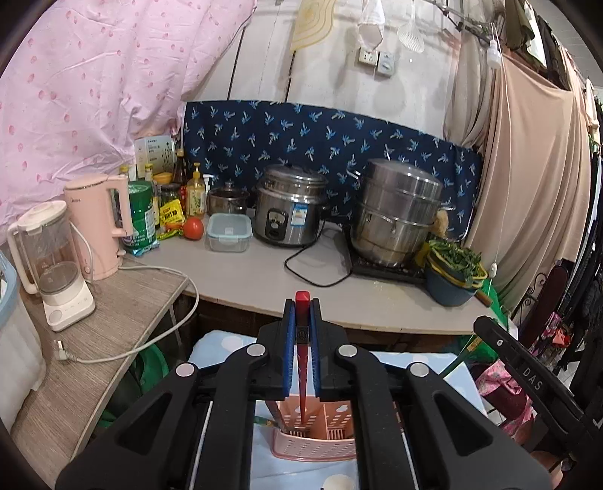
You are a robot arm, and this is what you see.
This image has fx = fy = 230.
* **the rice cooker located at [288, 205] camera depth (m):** 0.732
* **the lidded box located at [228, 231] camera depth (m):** 0.706
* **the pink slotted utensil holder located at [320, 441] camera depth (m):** 0.191
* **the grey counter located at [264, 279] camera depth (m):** 0.633
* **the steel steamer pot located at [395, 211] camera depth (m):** 0.636
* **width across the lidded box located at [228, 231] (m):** 0.150
